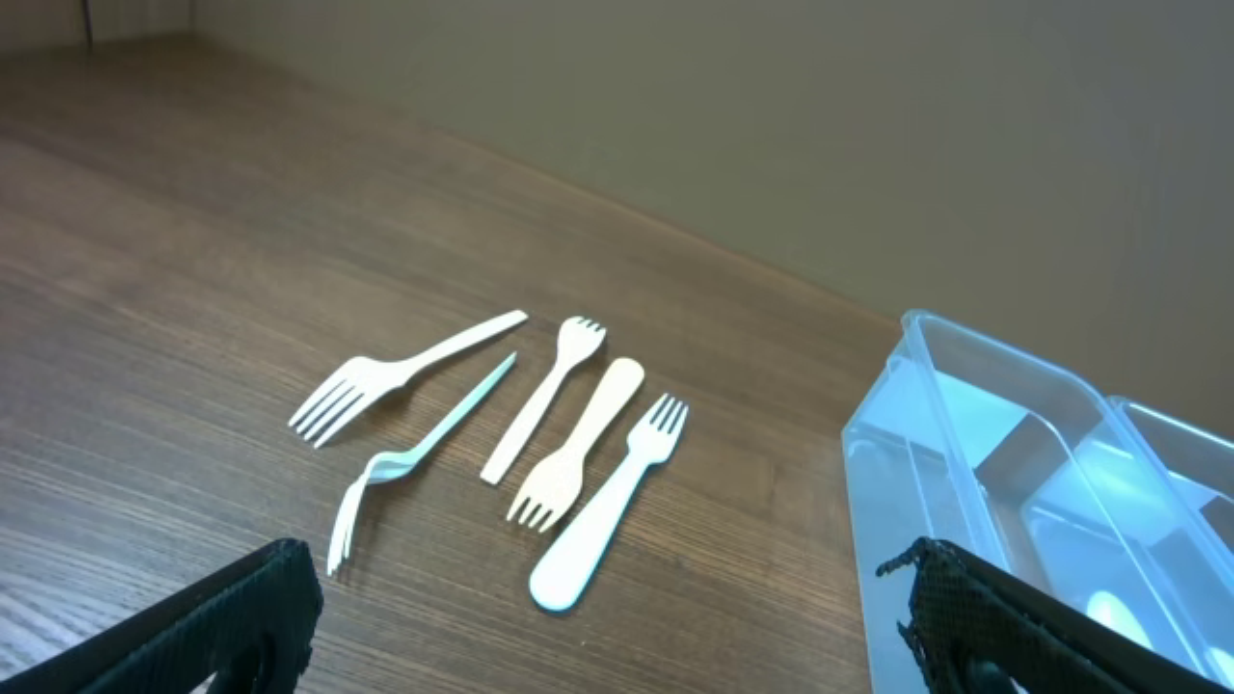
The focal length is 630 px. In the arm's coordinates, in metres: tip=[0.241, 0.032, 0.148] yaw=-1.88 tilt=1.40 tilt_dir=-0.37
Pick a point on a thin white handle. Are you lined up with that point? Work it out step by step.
Thin white handle: at (567, 565)
Going straight down, the gripper lands: below the picture
Offset right in the picture ≈ 0.032 m
Offset up in the picture ≈ 0.111 m
Picture right, in the arm's axes = (cos(yaw), sin(yaw)) = (cos(-1.88), sin(-1.88)) = (-0.304, -0.953)
Picture up, in the arm's axes = (-sin(yaw), cos(yaw)) = (0.953, -0.304)
Move = offset right × picture right + offset up × picture up = 0.032 × (-0.304, -0.953) + 0.111 × (0.953, -0.304) = (0.096, -0.064) m
Goal = tip + move = (0.241, 0.032) + (0.096, -0.064) = (0.337, -0.032) m
Distance to move = √(0.096² + (-0.064)²) = 0.115 m
Lined up (within 0.02 m)? 0.115 ≥ 0.02, so no
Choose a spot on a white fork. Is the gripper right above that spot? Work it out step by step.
White fork: at (367, 376)
Going straight down, the gripper lands: below the picture
Offset right in the picture ≈ -0.082 m
Offset up in the picture ≈ 0.188 m
Picture right, in the arm's axes = (cos(yaw), sin(yaw)) = (cos(-1.88), sin(-1.88)) = (-0.304, -0.953)
Picture up, in the arm's axes = (-sin(yaw), cos(yaw)) = (0.953, -0.304)
Move = offset right × picture right + offset up × picture up = -0.082 × (-0.304, -0.953) + 0.188 × (0.953, -0.304) = (0.204, 0.021) m
Goal = tip + move = (0.241, 0.032) + (0.204, 0.021) = (0.445, 0.053) m
Distance to move = √(0.204² + 0.021²) = 0.205 m
Lined up (within 0.02 m)? 0.205 ≥ 0.02, so no
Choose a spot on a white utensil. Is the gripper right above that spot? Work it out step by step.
White utensil: at (581, 338)
Going straight down, the gripper lands: below the picture
Offset right in the picture ≈ 0.028 m
Offset up in the picture ≈ 0.278 m
Picture right, in the arm's axes = (cos(yaw), sin(yaw)) = (cos(-1.88), sin(-1.88)) = (-0.304, -0.953)
Picture up, in the arm's axes = (-sin(yaw), cos(yaw)) = (0.953, -0.304)
Move = offset right × picture right + offset up × picture up = 0.028 × (-0.304, -0.953) + 0.278 × (0.953, -0.304) = (0.256, -0.111) m
Goal = tip + move = (0.241, 0.032) + (0.256, -0.111) = (0.497, -0.079) m
Distance to move = √(0.256² + (-0.111)²) = 0.279 m
Lined up (within 0.02 m)? 0.279 ≥ 0.02, so no
